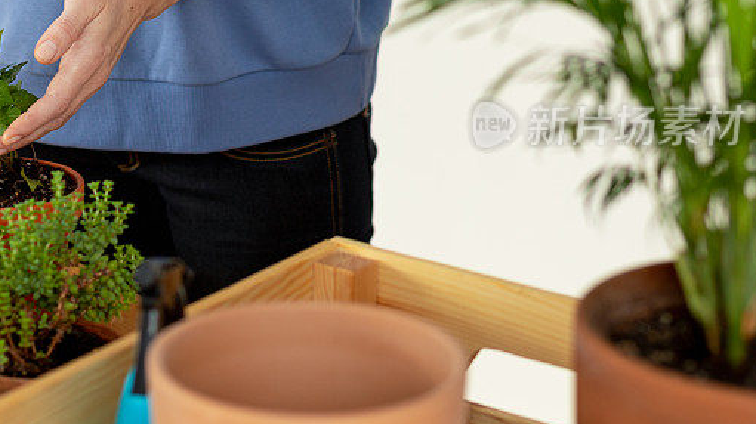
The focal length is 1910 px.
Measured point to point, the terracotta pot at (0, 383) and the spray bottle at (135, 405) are 178 mm apart.
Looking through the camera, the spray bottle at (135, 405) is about 1119 mm away.
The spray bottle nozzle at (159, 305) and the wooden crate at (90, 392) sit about 97 mm from each other.
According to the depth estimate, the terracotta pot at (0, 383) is 1269 mm from the camera.
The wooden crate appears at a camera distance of 1188 mm.
